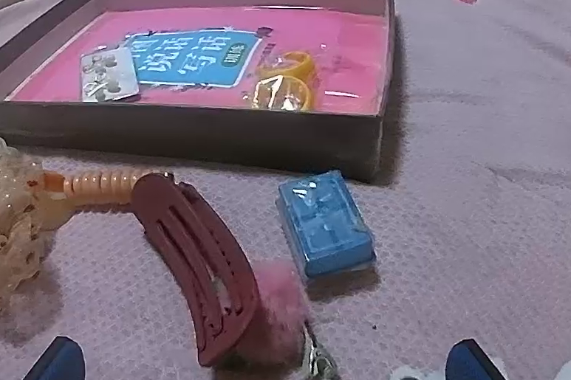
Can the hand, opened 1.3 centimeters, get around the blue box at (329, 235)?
No.
